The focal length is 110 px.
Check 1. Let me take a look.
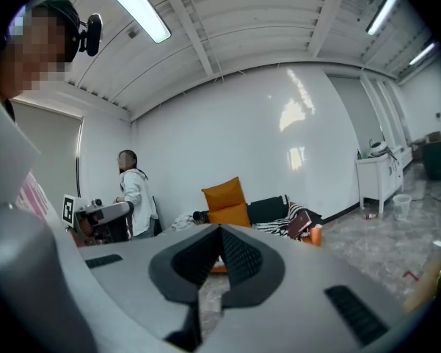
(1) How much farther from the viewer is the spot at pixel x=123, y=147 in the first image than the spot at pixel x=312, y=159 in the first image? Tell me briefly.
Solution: About 0.37 metres further away.
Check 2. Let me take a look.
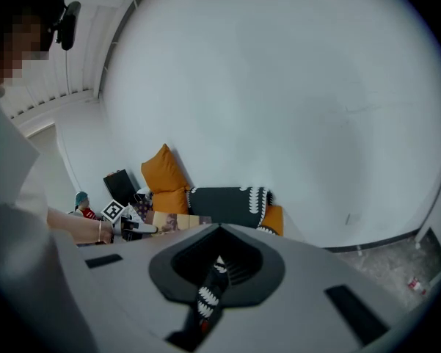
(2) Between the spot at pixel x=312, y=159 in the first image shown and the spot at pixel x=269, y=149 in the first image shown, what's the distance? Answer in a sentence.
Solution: My estimate is 0.62 metres.
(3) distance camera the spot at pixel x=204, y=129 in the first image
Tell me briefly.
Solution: Maybe 1.54 metres.
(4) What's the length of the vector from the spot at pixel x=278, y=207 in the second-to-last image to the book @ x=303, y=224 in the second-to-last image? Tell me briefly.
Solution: 0.54 metres or so.
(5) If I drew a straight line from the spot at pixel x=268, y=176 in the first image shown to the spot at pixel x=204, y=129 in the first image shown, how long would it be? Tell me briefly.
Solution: Straight line: 1.13 metres.
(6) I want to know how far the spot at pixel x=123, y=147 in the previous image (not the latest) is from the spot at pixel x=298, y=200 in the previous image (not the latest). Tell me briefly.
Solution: Close to 2.98 metres.
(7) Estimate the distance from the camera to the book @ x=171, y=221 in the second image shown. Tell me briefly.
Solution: 0.36 metres from the camera.
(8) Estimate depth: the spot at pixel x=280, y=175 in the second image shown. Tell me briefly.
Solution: 0.50 metres or so.
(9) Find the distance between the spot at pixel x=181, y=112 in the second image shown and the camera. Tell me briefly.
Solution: 0.59 metres.
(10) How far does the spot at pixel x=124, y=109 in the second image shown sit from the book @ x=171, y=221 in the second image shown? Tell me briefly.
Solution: Roughly 1.43 metres.
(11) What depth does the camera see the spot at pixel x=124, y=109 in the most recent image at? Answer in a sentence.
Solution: That's 0.92 metres.
